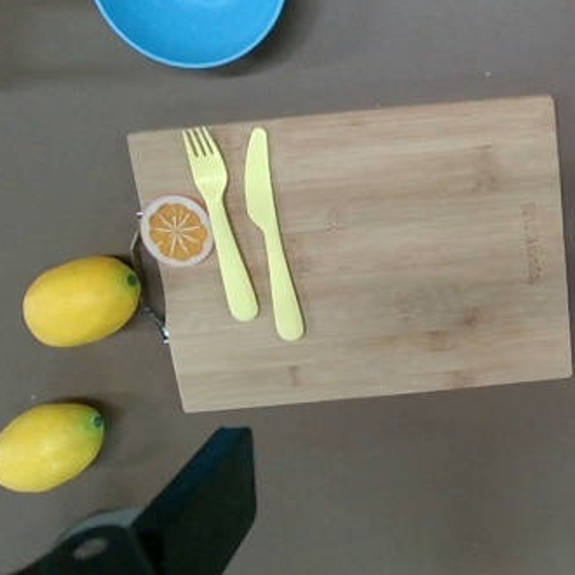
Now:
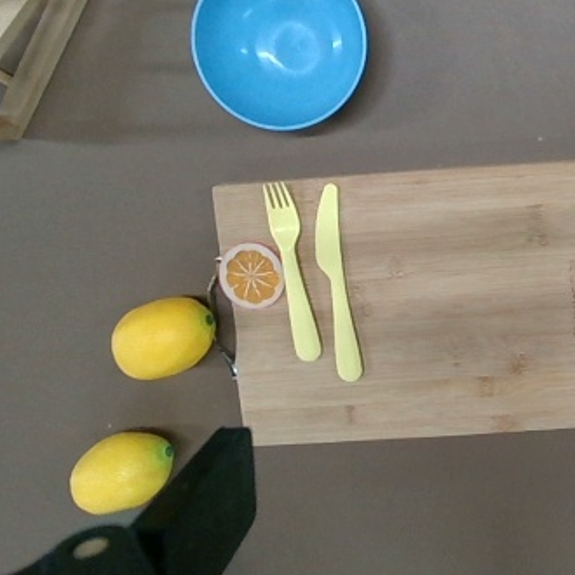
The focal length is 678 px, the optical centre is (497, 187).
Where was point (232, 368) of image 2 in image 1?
[163, 331]
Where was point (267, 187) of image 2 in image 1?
[187, 133]
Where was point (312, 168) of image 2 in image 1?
[238, 110]
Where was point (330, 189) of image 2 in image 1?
[258, 133]
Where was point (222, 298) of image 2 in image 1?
[146, 257]
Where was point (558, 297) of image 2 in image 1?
[511, 244]
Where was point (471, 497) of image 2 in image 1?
[426, 456]
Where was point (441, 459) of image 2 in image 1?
[393, 418]
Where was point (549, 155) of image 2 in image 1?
[498, 91]
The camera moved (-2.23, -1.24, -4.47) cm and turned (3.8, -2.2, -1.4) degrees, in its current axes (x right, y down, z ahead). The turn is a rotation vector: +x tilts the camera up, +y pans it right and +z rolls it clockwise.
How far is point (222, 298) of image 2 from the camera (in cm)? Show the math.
In image 1: (146, 257)
Lens distortion: small
Corrected for the turn = (146, 257) rotated by (-3.8, 2.2, 1.4) degrees = (173, 293)
Shift in x = 173 − 222 = -49 px
Pixels from centre = 173 − 497 = -324 px
Depth = (focal length × move right − pixels from centre × move ahead) ÷ shift = (678 × (-2.23) − (-324) × (-4.47)) ÷ (-49) = (-1511.94 − 1448.28) ÷ (-49) = -2960.22 ÷ (-49) = 60.4 cm
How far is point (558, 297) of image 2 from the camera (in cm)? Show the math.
In image 1: (511, 244)
Lens distortion: small
Corrected for the turn = (511, 244) rotated by (-3.8, 2.2, 1.4) degrees = (535, 290)
Shift in x = 535 − 558 = -23 px
Pixels from centre = 535 − 497 = 38 px
Depth = (focal length × move right − pixels from centre × move ahead) ÷ shift = (678 × (-2.23) − 38 × (-4.47)) ÷ (-23) = (-1511.94 − (-169.86)) ÷ (-23) = -1342.08 ÷ (-23) = 58.4 cm
